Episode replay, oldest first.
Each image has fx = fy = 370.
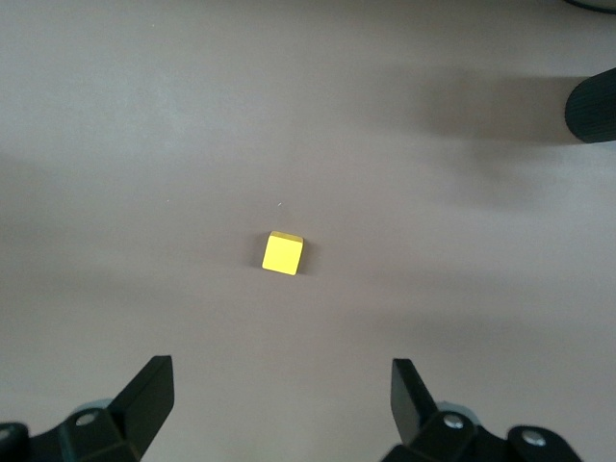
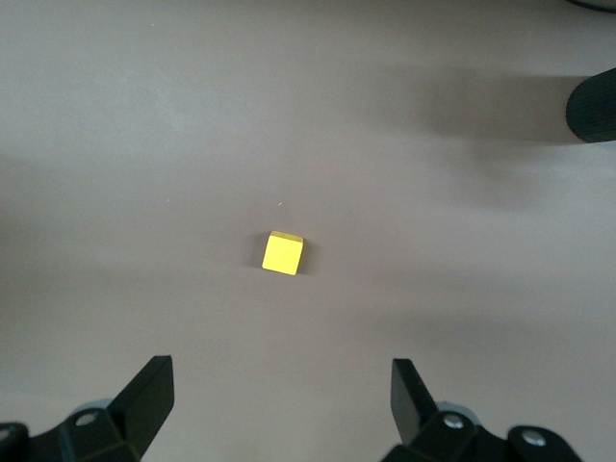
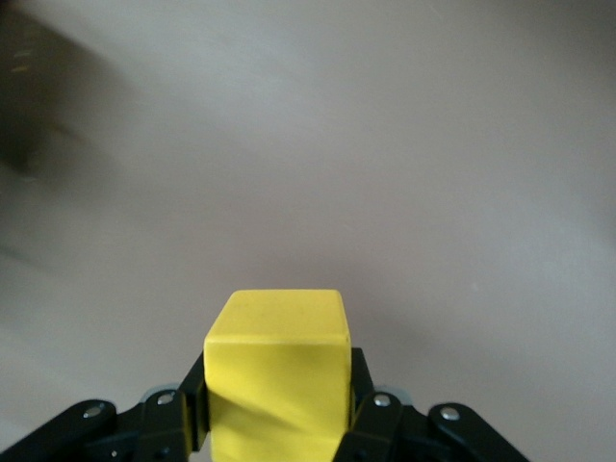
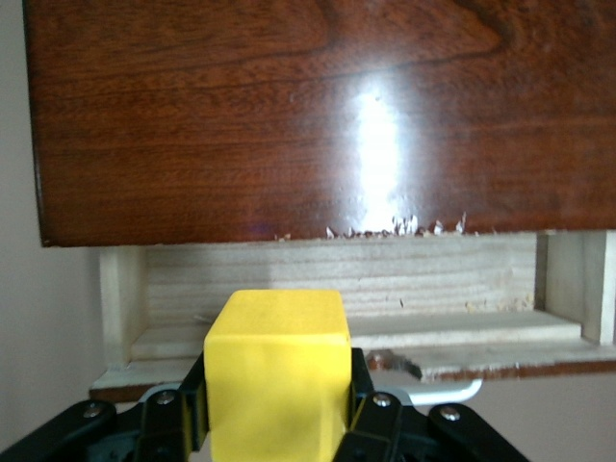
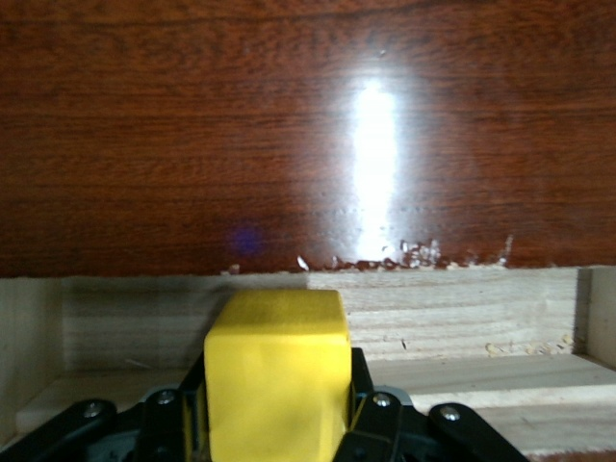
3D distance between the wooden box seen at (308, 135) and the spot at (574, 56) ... 10 centimeters
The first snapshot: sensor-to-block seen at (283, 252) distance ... 54 centimeters
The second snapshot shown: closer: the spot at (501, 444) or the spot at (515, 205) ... the spot at (501, 444)
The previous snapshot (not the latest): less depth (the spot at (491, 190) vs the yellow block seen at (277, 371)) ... the yellow block seen at (277, 371)
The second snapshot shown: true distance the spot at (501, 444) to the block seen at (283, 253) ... 44 centimeters
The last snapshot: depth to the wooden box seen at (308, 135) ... 12 centimeters
